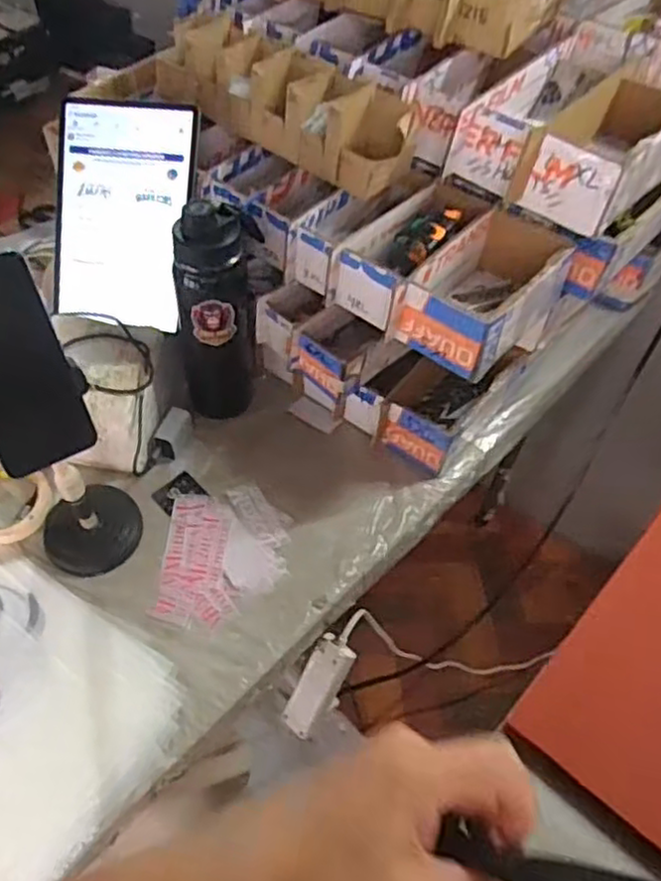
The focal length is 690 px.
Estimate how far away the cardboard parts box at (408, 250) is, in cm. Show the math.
Edges: (454, 186), (347, 311)
Physical size: about 16.8 cm
Size in the image = sqrt((454 - 347)^2 + (311 - 186)^2) = 165 px
Distance = focal length * physical size / size in the image = 690 * 16.8 / 165 = 70.3 cm
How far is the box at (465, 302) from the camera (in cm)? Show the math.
Edges: (548, 227), (420, 354)
Physical size: about 17.5 cm
Size in the image = sqrt((548 - 420)^2 + (354 - 227)^2) = 180 px
Distance = focal length * physical size / size in the image = 690 * 17.5 / 180 = 67.1 cm
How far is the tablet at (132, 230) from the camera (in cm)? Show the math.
Edges: (134, 101), (115, 323)
Physical size: about 25.3 cm
Size in the image = sqrt((134 - 115)^2 + (323 - 101)^2) = 223 px
Distance = focal length * physical size / size in the image = 690 * 25.3 / 223 = 78.3 cm
